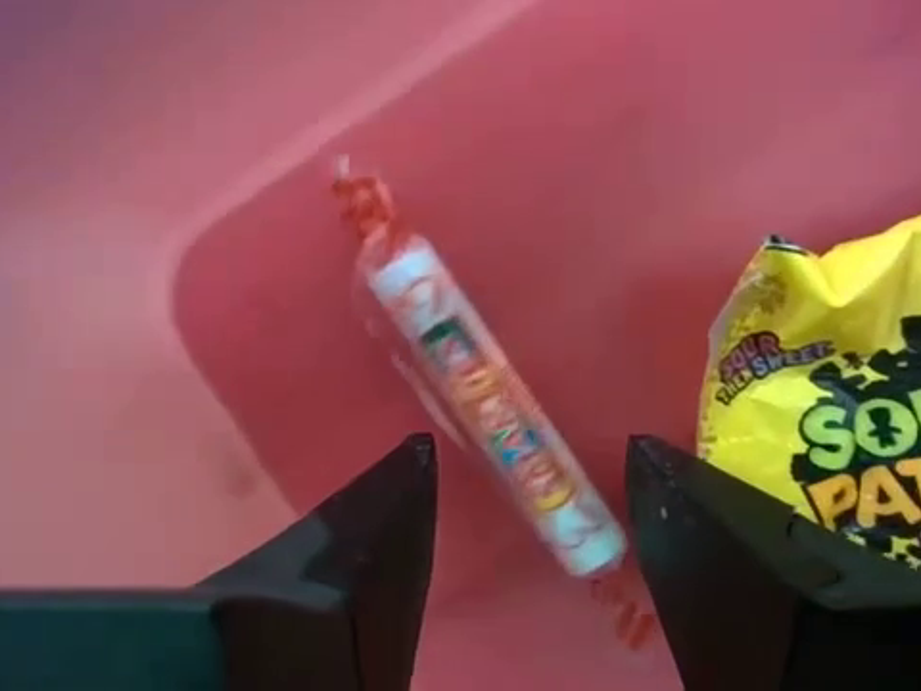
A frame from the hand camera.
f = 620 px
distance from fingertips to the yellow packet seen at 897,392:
58mm.
